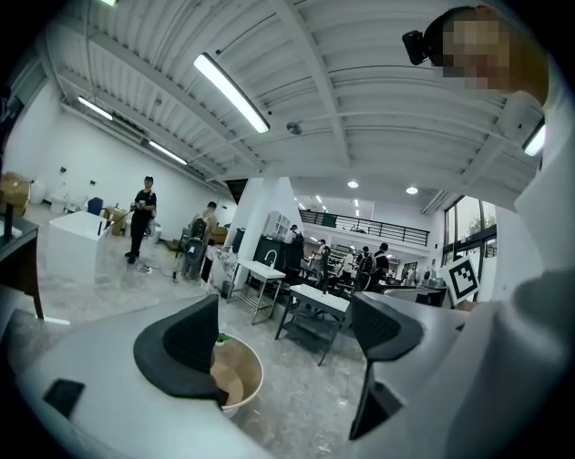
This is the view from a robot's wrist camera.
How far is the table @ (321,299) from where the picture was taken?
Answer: 153 cm.
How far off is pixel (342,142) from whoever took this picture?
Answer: 158 cm.
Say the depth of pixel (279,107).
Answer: 150 cm.
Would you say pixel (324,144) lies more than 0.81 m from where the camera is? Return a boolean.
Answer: True
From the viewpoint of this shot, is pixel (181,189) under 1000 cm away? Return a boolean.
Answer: True
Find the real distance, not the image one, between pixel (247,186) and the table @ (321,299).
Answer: 319 cm.
